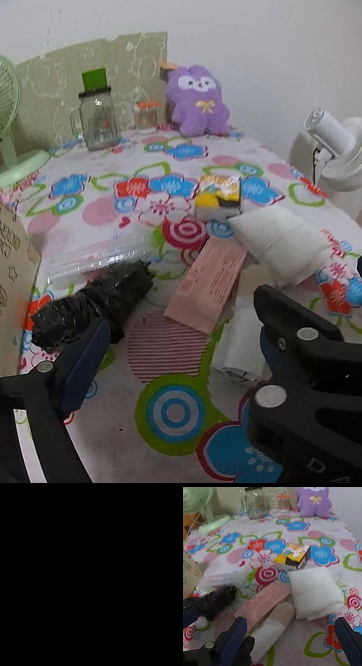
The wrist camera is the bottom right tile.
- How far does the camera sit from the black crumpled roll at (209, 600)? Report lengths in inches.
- 7.5 inches
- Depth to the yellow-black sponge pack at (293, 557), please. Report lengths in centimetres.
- 24.1 centimetres
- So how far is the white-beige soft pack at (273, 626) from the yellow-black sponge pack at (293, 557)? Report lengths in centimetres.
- 13.3 centimetres
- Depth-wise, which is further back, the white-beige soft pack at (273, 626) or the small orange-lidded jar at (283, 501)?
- the small orange-lidded jar
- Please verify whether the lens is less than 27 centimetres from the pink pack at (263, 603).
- yep
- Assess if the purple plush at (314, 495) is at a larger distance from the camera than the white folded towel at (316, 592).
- yep
